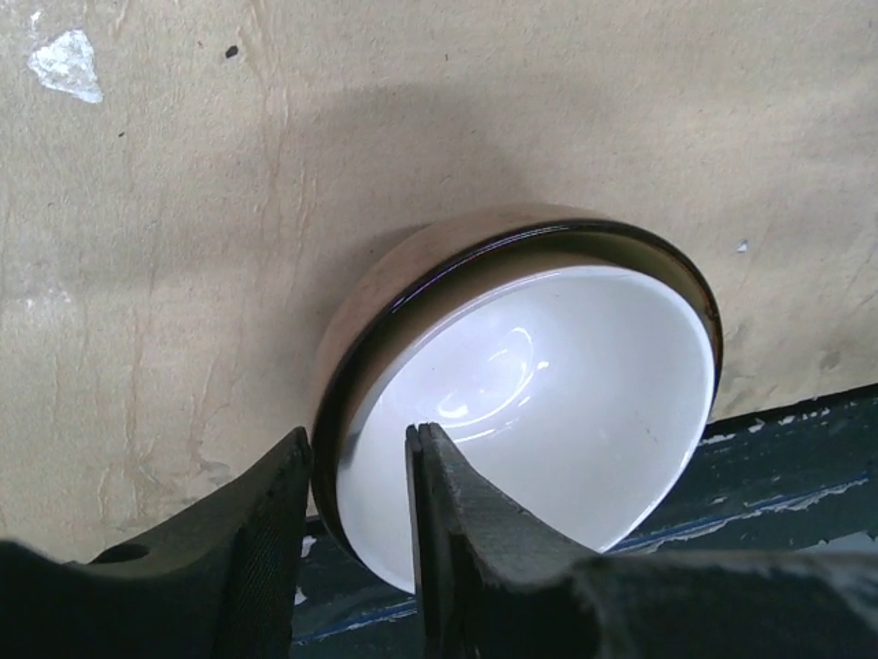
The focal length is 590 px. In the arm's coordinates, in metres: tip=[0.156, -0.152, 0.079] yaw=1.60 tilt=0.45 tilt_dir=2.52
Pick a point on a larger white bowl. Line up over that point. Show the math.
Larger white bowl: at (559, 374)
Where the gripper would land: (320, 316)
Offset right in the picture ≈ 0.069 m
Offset up in the picture ≈ -0.008 m
Picture right, in the arm's axes = (cos(yaw), sin(yaw)) = (cos(1.60), sin(1.60)) = (-0.029, 1.000)
Picture up, in the arm's axes = (-sin(yaw), cos(yaw)) = (-1.000, -0.029)
Move = offset right · picture right + offset up · picture up = 0.069 · (-0.029, 1.000) + (-0.008) · (-1.000, -0.029) = (0.006, 0.069) m
Goal = tip + move = (0.156, -0.152) + (0.006, 0.069) = (0.162, -0.083) m
Distance to move = √(0.006² + 0.069²) = 0.069 m
Already lined up (within 0.02 m)? 0.069 ≥ 0.02, so no
